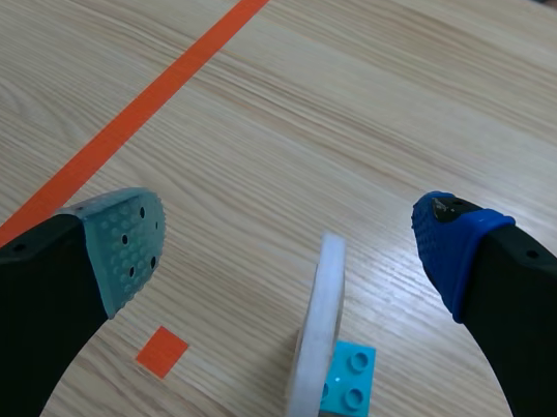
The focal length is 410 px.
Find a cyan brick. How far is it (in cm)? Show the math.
Pixel: (348, 383)
Opposite edges: (342, 416), (357, 343)
Span in the image = √((357 − 342)² + (416 − 343)²) = 75 px
True span ≈ 3.3 cm
Distance from the camera = focal length × true span ÷ span in the image = 410 × 3.3 ÷ 75 = 18.0 cm
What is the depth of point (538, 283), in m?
0.079
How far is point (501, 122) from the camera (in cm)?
29.8
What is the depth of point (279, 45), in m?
0.320
